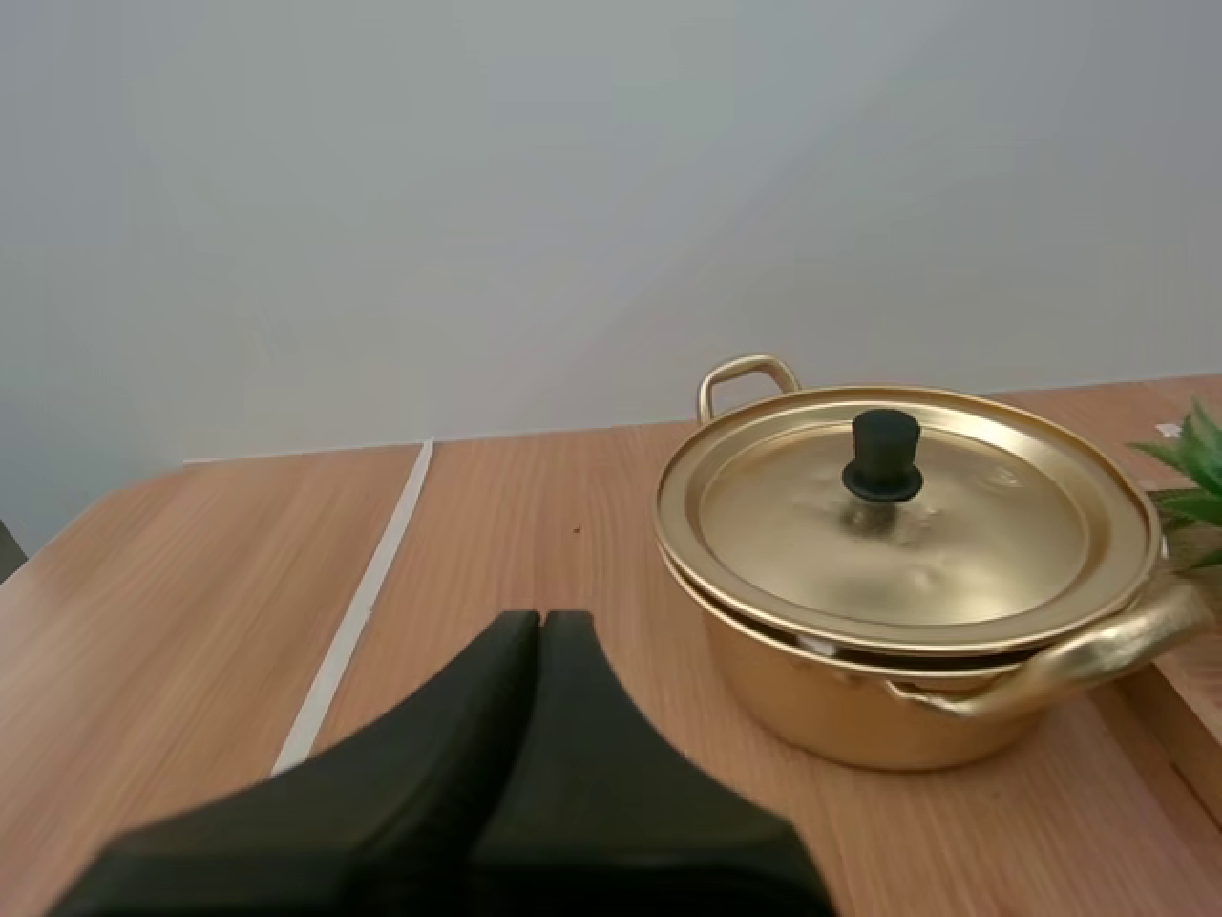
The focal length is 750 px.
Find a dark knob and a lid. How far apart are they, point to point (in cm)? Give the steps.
Dark knob: at (881, 472), depth ≈ 25.9 cm
Lid: at (888, 520), depth ≈ 25.5 cm
Offset in the image plane ≈ 1.6 cm
Depth offset = 25.9 - 25.5 = 0.4 cm
Distance = sqrt(offset in the image plane^2 + depth offset^2) = sqrt(1.6^2 + 0.4^2) = 1.6 cm
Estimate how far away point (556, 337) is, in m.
0.469
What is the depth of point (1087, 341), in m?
0.467
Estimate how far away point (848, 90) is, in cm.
39.8
